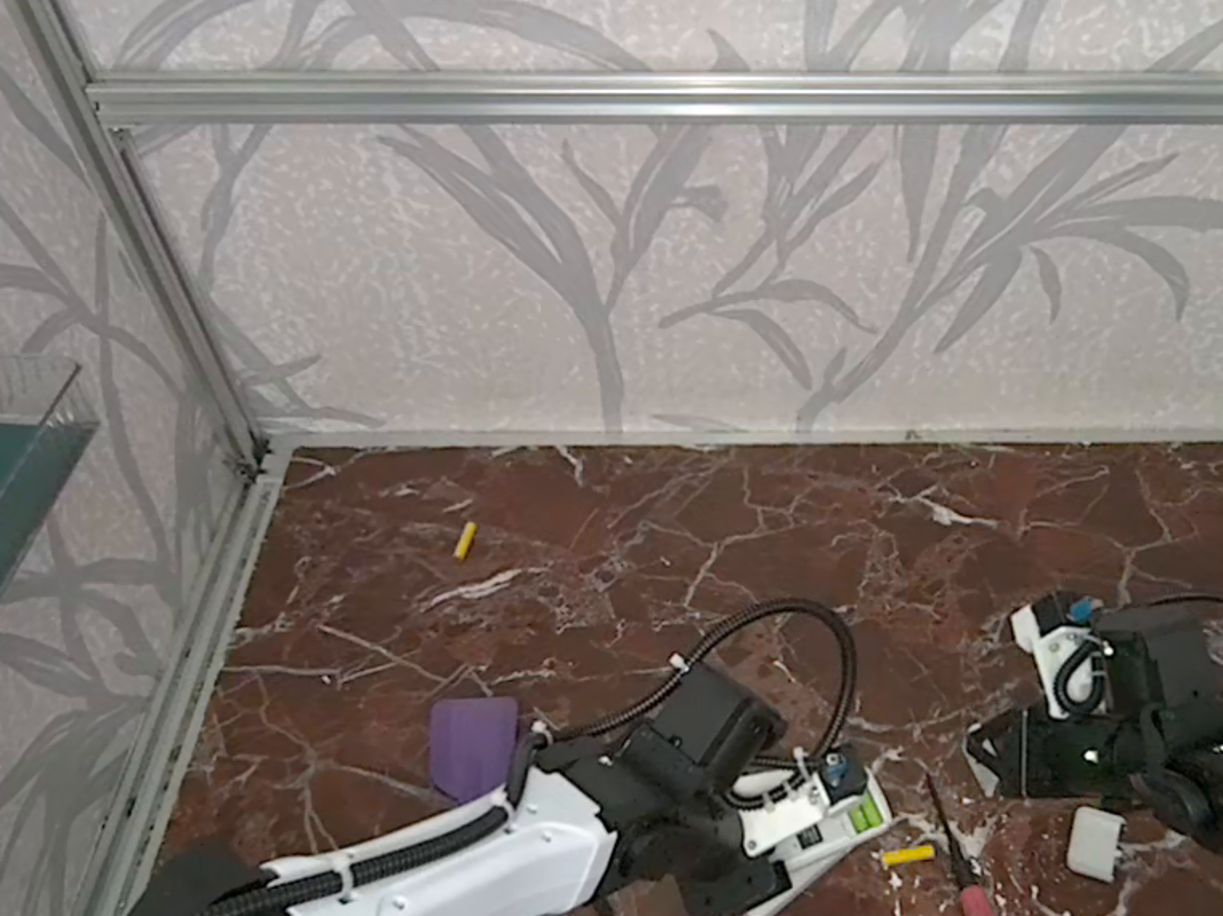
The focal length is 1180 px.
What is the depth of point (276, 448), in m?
1.283
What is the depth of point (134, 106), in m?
0.964
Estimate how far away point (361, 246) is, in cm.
110.4
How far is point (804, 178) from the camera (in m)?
1.063
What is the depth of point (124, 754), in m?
1.064
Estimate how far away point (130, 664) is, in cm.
108.3
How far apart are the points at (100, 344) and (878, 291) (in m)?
0.710
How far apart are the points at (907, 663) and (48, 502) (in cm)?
68.3
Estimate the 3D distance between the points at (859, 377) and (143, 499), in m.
0.708
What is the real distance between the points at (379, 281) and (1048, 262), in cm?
64.4
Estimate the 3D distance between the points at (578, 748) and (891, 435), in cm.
70.9
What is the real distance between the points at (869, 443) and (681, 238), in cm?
30.4
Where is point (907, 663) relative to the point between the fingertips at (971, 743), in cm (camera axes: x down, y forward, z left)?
-4.8, 14.6, 3.2
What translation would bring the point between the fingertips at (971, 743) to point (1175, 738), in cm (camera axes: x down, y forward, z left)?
-3.6, -19.3, -9.2
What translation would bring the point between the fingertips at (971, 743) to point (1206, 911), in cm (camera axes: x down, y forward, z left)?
13.2, -0.1, -18.4
